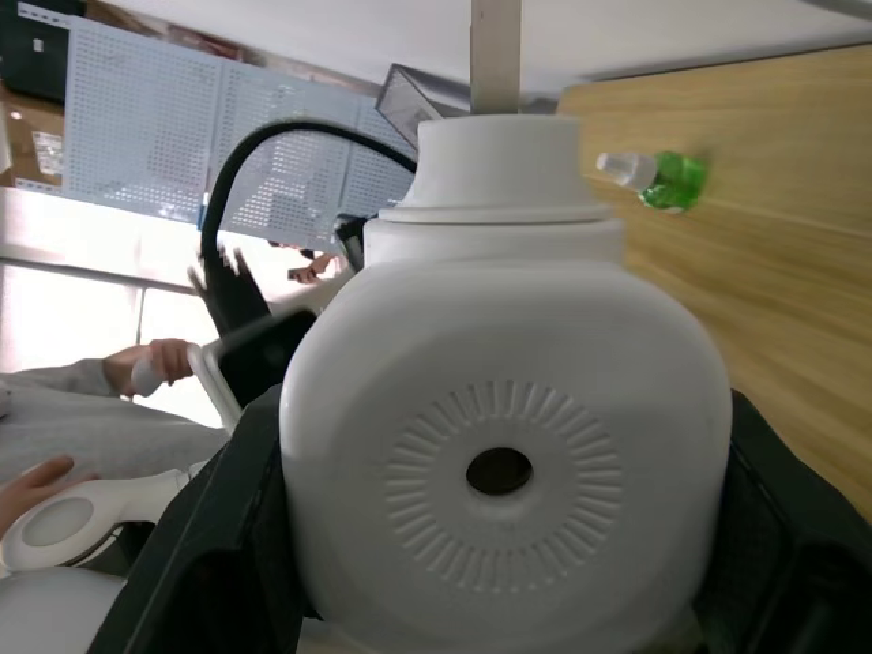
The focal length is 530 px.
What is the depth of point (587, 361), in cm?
6.3
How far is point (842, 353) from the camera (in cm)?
28.8
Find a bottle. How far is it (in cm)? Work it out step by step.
Position in the image: (668, 180)
Endpoints: (596, 161), (700, 190)
Size in pixels = sqrt((700 - 596)**2 + (190 - 161)**2) = 108 px
Physical size ~ 8.6 cm
Distance = focal length * physical size / size in pixels = 530 * 8.6 / 108 = 42.2 cm
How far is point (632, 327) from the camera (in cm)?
6.3
